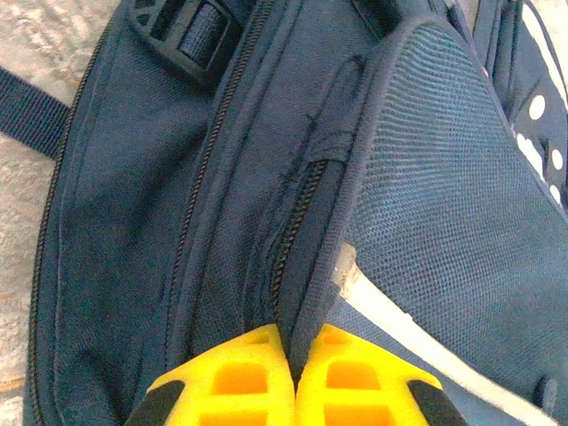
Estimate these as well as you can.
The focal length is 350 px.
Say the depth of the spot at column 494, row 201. I'd say 14.9 centimetres.
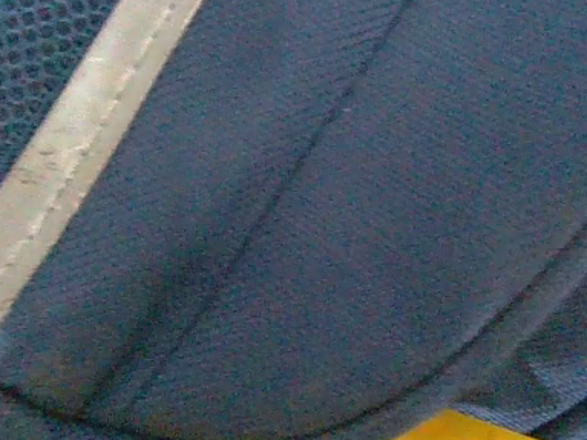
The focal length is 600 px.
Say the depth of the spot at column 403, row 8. I'd say 7.2 centimetres.
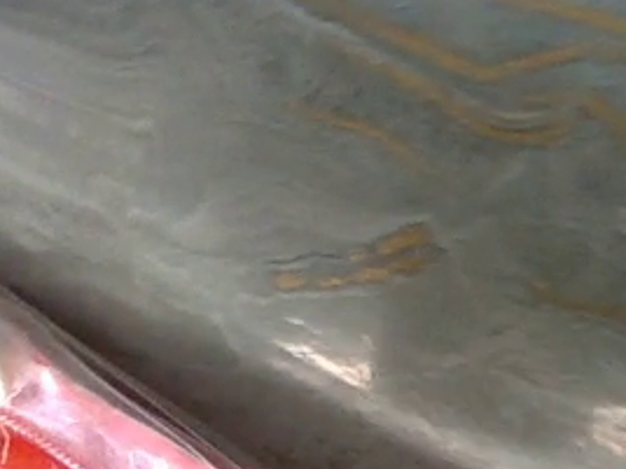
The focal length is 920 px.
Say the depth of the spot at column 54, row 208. I'd say 13.4 centimetres.
